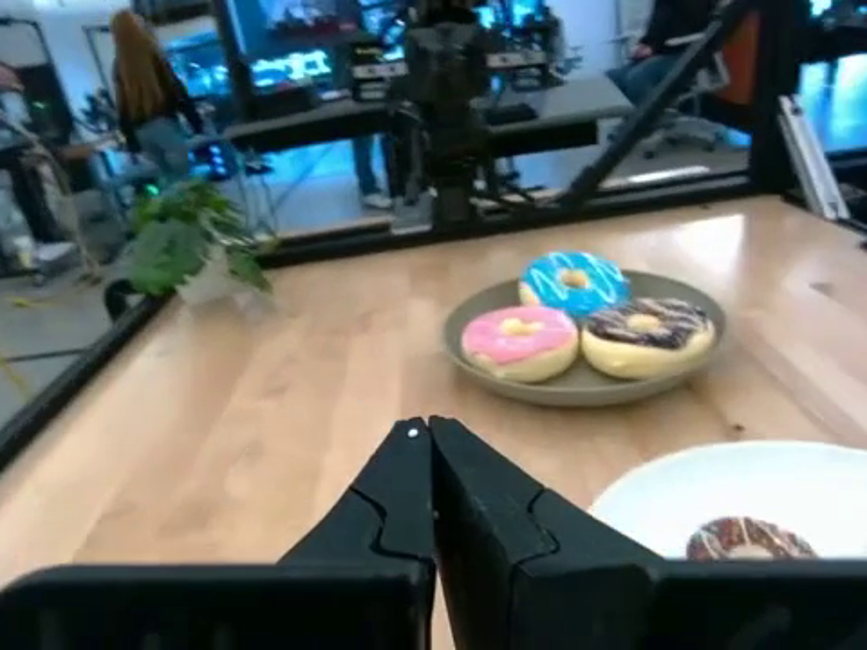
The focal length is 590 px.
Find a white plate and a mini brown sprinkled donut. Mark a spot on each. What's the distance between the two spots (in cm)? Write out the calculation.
White plate: at (828, 490), depth ≈ 27.6 cm
Mini brown sprinkled donut: at (647, 334), depth ≈ 38.5 cm
Difference across the image ≈ 8.1 cm
Depth difference = 38.5 - 27.6 = 10.9 cm
Distance = √(difference across the image² + depth difference²) = √(8.1² + 10.9²) = 13.6 cm
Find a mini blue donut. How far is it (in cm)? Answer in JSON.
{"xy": [575, 282], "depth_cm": 48.6}
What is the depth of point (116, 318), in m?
0.76
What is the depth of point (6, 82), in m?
4.20
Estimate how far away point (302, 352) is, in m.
0.55
